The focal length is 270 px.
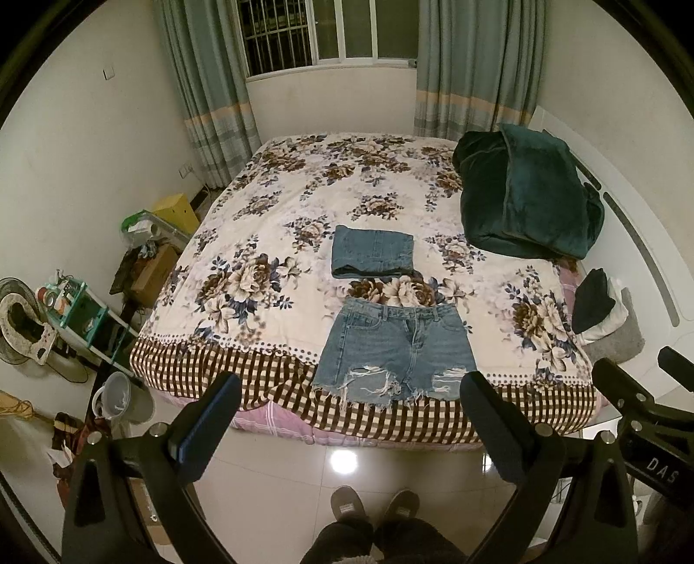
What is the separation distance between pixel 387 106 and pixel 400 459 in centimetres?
224.8

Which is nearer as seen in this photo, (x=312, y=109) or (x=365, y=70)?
(x=365, y=70)

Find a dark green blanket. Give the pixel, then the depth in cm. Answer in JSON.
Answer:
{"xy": [529, 195], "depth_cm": 83.9}

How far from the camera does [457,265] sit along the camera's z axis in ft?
3.160

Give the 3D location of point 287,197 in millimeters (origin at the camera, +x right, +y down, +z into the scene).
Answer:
(-313, -485, 1263)

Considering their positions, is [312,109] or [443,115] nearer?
[443,115]

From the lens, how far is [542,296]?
854 millimetres

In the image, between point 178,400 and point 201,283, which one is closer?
point 178,400

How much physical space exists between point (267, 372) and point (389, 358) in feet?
1.199

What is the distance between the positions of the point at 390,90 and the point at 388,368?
1.907 metres

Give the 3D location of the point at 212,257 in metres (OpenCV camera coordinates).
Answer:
(-0.608, -0.157, 1.058)

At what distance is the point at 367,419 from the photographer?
0.665 m

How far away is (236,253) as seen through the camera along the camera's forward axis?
1.055 meters

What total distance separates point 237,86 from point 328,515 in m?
2.825

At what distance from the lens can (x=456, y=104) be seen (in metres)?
1.482

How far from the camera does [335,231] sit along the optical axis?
105.1 cm

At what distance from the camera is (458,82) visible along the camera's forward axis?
1.331 metres

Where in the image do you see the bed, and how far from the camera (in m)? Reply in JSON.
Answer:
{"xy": [278, 243], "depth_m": 1.066}

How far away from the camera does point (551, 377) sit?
0.667m
